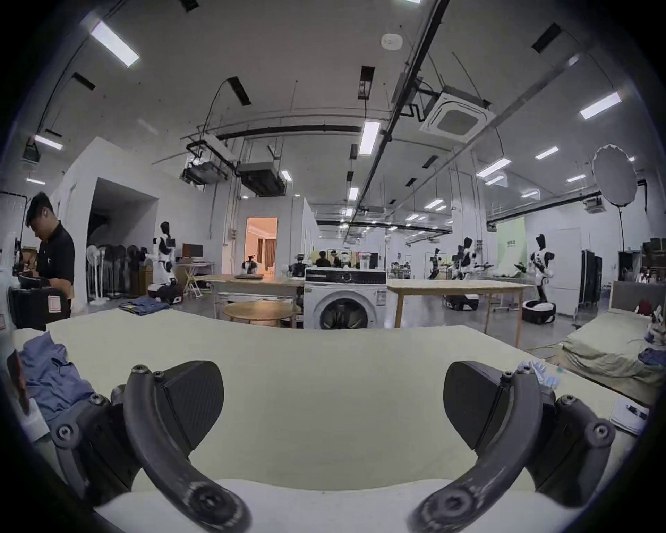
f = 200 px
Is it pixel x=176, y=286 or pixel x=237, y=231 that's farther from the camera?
Pixel x=237, y=231
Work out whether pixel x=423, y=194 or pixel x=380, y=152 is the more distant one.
Pixel x=423, y=194
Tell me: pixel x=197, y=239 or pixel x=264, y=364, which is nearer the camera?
Pixel x=264, y=364
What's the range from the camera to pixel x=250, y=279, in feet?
~5.0 ft
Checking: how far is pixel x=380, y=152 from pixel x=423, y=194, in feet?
~15.3 ft
